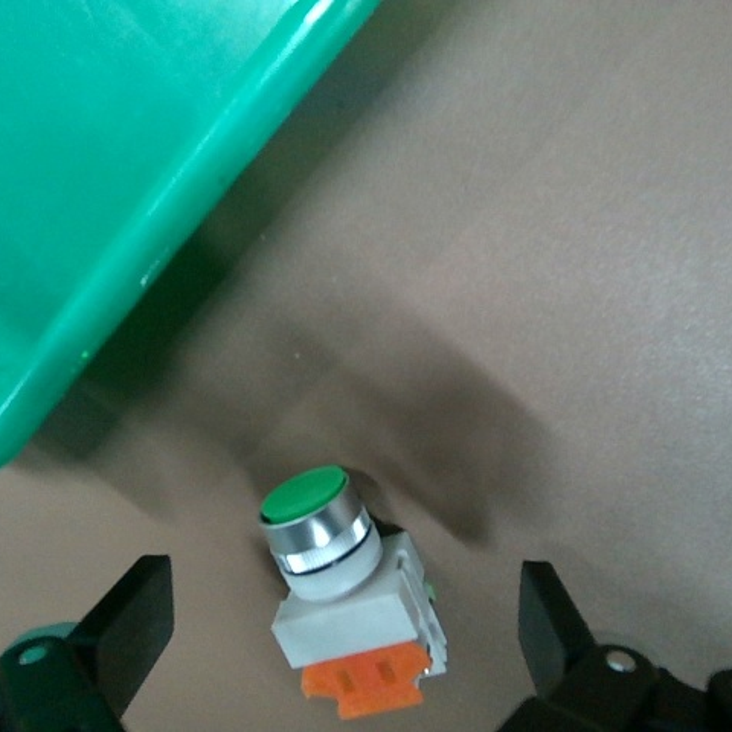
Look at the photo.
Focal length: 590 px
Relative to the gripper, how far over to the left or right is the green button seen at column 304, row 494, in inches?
It comes to 0.4in to the left.
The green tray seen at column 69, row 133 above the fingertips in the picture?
Yes.
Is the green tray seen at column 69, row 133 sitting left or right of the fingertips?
I'm going with left.
